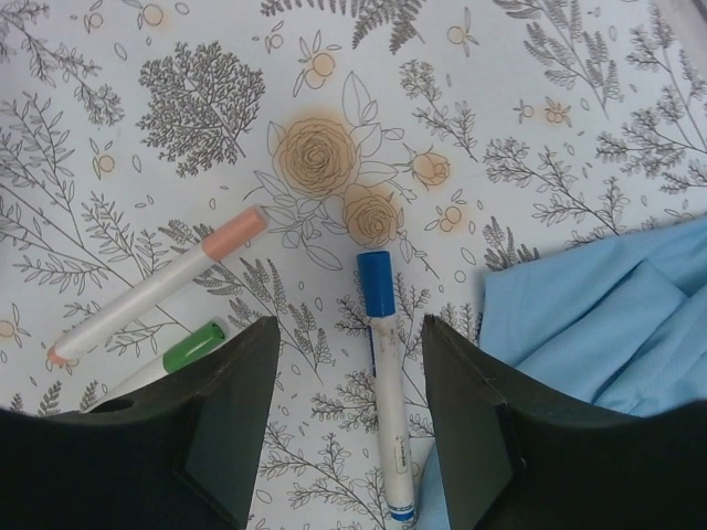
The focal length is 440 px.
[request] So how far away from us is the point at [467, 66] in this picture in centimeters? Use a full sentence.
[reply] The camera is separated from the point at [467, 66] by 21.3 centimetres.
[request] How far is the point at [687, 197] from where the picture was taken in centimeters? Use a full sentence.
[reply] The z-distance from the camera to the point at [687, 197] is 23.1 centimetres.
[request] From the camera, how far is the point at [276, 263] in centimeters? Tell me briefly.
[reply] The depth at the point at [276, 263] is 21.8 centimetres.
